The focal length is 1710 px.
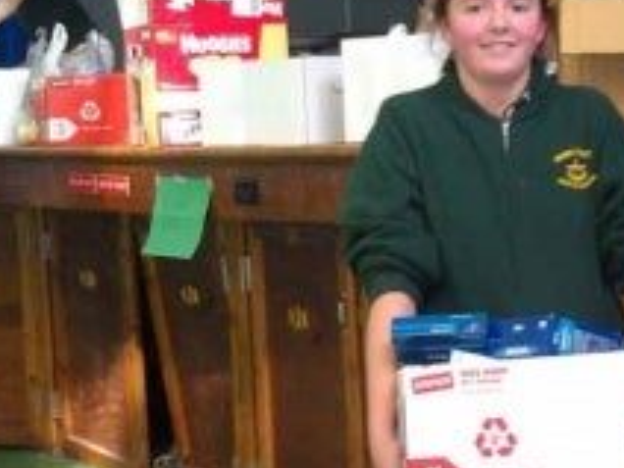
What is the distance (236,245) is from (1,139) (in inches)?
49.7

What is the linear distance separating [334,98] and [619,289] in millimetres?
1702

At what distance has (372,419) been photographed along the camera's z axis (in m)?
1.92

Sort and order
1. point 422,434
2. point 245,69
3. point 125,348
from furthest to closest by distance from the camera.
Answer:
point 125,348, point 245,69, point 422,434

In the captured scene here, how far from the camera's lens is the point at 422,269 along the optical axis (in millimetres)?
1964

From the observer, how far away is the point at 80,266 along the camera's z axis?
16.3 ft

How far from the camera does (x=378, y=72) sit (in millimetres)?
3409

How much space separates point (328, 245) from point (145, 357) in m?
1.35

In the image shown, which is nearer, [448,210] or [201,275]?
[448,210]

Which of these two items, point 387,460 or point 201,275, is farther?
point 201,275

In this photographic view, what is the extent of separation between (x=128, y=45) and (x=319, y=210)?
3.42 feet

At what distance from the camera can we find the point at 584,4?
2.96m

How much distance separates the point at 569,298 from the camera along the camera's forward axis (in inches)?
77.6

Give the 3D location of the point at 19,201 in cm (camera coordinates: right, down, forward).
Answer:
(-80, -9, 480)

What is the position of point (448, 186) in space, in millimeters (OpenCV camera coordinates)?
(159, -55, 1984)

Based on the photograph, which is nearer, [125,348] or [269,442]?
[269,442]

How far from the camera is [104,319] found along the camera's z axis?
16.0 feet

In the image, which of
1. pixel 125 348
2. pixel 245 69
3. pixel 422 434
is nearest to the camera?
pixel 422 434

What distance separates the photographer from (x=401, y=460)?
184cm

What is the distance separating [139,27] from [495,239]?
2.37 meters

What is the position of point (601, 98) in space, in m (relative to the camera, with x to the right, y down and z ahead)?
(0.35, -0.17, 2.06)

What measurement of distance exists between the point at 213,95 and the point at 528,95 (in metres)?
1.99

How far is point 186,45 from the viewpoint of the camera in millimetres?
4097
